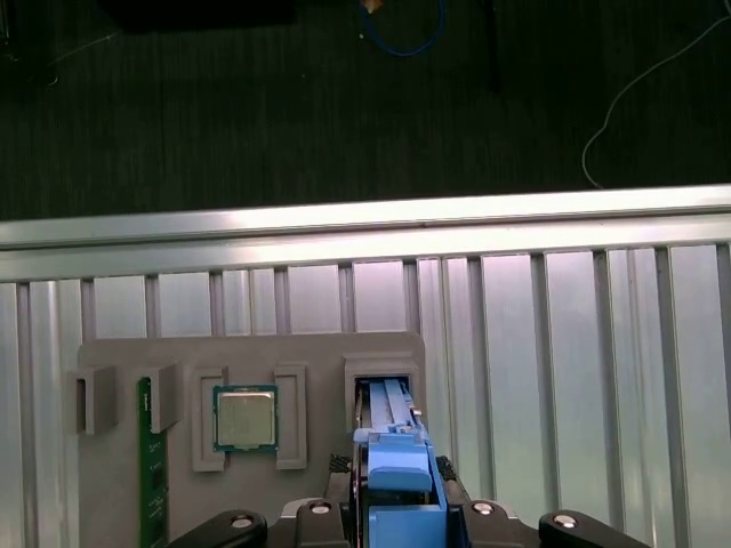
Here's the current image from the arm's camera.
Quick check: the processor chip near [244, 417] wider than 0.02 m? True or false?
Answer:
True
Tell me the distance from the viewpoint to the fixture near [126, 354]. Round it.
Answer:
0.26 m
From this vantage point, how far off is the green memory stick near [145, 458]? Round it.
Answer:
0.24 m
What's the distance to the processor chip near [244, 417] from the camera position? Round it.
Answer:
0.25 m
